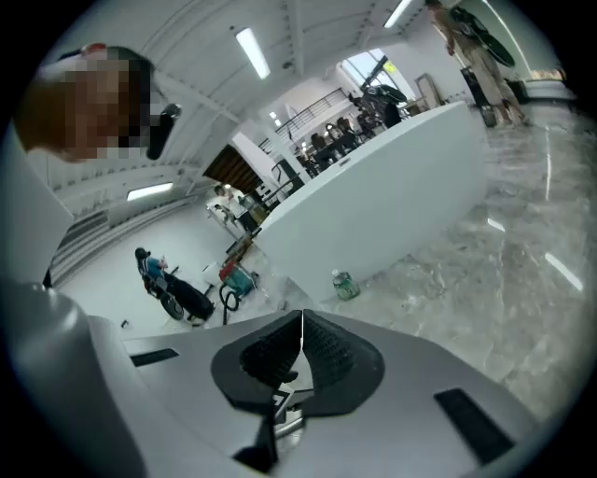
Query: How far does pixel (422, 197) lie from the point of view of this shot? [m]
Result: 0.531 meters
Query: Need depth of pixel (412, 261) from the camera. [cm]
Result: 63.6 centimeters
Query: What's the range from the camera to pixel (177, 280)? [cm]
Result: 171.5 centimeters
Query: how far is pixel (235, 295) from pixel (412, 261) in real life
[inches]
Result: 71.1 inches
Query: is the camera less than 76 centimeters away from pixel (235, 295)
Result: no
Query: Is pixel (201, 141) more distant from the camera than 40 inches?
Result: yes
